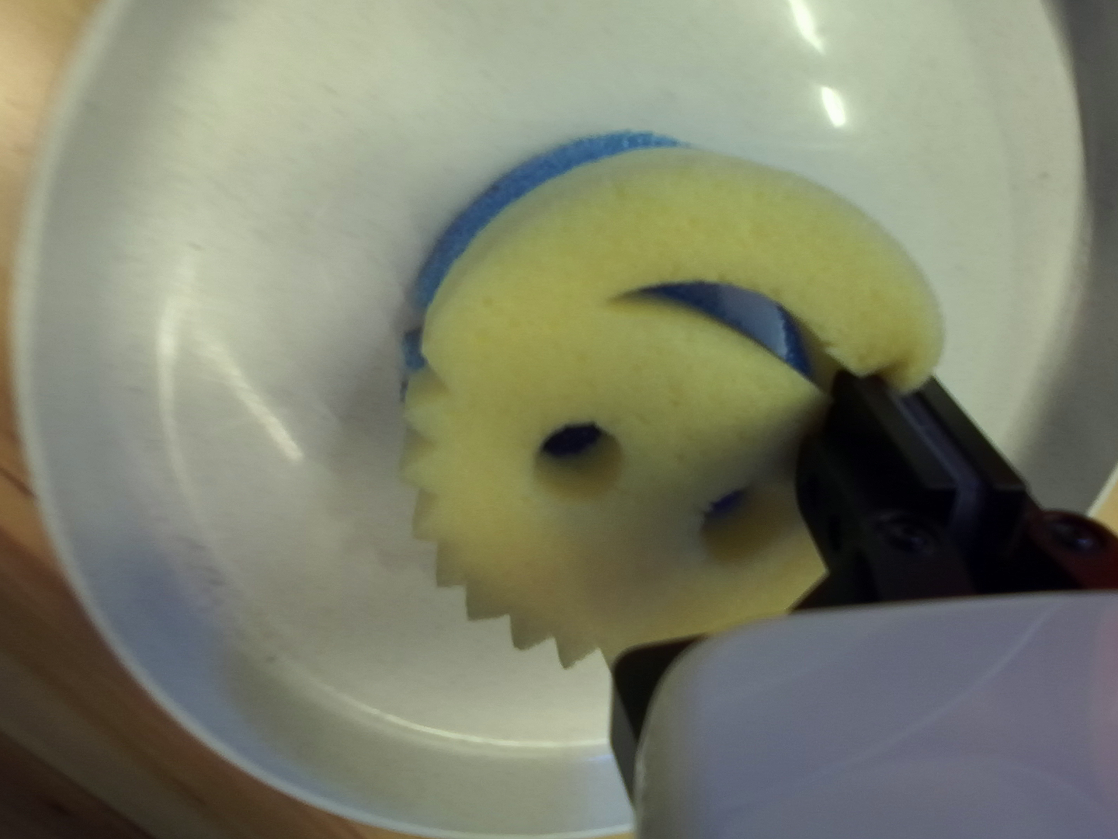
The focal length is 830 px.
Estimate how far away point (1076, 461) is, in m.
0.22
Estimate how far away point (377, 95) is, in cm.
14.7
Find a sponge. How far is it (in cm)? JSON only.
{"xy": [674, 342], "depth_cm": 13.8}
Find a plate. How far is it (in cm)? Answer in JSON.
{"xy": [317, 622], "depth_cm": 18.6}
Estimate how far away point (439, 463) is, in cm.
14.6
